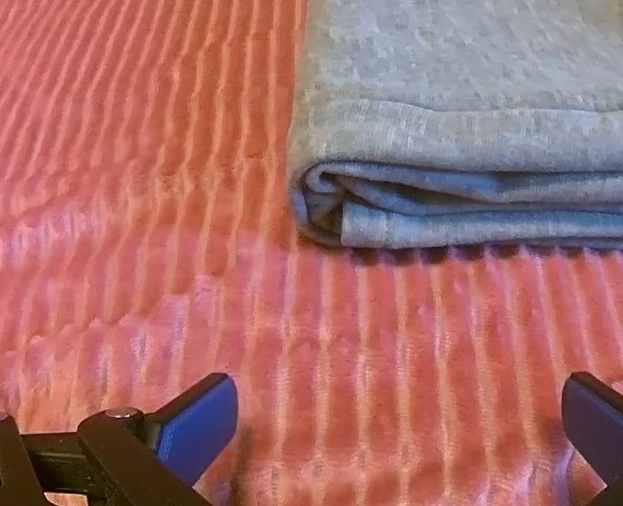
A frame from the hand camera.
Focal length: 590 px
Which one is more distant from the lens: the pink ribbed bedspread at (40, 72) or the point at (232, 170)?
pink ribbed bedspread at (40, 72)
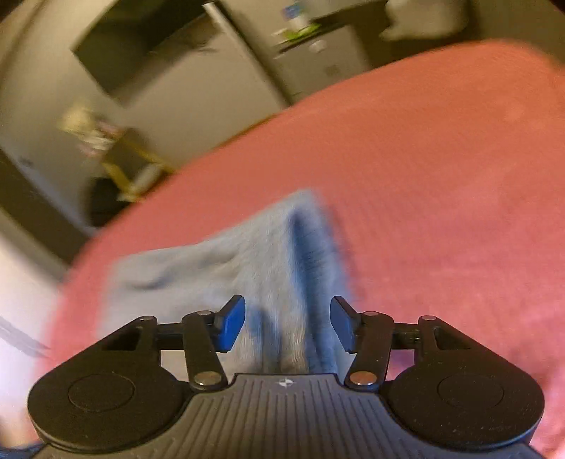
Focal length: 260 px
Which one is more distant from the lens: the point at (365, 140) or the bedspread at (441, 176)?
point at (365, 140)
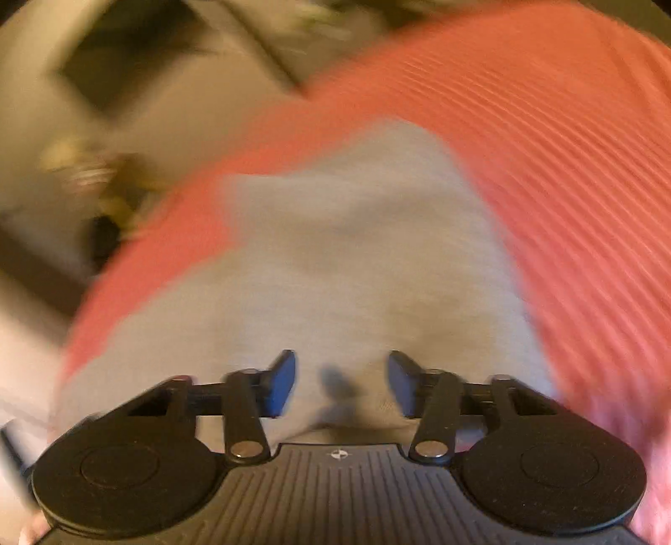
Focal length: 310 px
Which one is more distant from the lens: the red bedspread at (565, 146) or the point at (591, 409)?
red bedspread at (565, 146)
